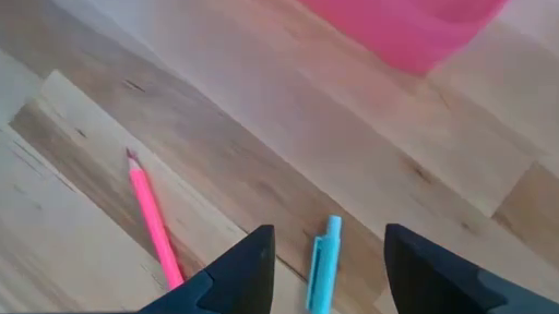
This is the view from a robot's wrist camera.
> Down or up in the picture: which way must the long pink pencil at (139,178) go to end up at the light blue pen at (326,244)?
down
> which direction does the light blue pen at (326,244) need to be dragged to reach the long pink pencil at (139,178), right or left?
left
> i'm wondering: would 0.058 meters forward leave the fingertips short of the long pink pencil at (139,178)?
yes
